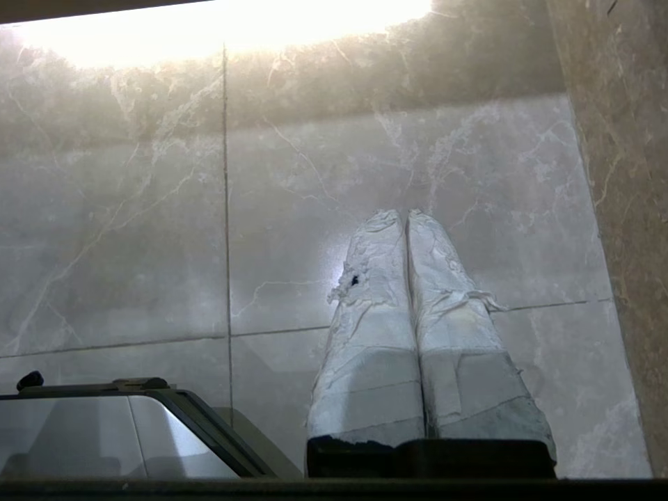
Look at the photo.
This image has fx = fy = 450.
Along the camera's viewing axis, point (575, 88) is 26.5 in out.
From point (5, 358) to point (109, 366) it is 6.3 in.
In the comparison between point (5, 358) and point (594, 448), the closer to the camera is point (594, 448).
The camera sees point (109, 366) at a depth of 26.4 in.
